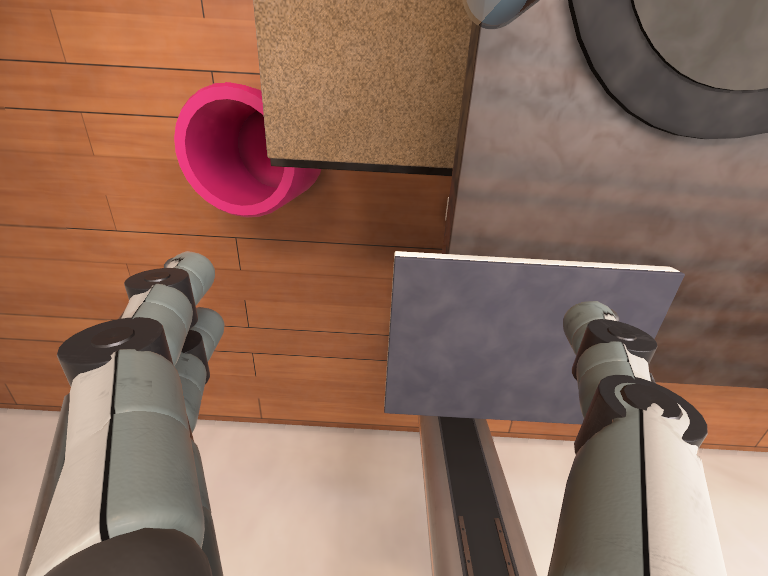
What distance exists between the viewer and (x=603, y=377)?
0.281 feet

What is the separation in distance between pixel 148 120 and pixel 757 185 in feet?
4.71

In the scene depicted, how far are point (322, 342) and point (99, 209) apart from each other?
946mm

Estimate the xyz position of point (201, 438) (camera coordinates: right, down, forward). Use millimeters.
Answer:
(-843, 695, 1526)

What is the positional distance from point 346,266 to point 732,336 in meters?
1.03

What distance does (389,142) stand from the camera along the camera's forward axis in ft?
1.78

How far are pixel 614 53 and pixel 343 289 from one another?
107.7cm

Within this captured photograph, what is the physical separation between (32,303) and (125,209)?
2.138ft

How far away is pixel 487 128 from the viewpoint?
1.208ft

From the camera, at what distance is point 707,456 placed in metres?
1.58

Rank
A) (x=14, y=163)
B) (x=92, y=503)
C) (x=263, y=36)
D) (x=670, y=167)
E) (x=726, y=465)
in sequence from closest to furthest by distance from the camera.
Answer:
(x=92, y=503), (x=670, y=167), (x=263, y=36), (x=14, y=163), (x=726, y=465)

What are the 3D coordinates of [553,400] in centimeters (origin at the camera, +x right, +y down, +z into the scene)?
(25.5, 17.0, 49.8)

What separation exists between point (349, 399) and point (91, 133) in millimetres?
1379

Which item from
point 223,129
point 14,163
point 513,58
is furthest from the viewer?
point 14,163

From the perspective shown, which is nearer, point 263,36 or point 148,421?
point 148,421

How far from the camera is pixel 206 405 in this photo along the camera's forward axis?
5.190 ft

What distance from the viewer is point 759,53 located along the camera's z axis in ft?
1.05

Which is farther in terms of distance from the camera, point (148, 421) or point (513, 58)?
point (513, 58)

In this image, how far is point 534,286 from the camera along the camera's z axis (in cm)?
42.0

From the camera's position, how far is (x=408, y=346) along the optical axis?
464 millimetres

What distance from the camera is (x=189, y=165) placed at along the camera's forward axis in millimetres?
813

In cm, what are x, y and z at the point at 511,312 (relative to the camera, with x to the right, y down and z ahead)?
(16.8, 3.2, 43.6)

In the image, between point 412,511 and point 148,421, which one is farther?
point 412,511
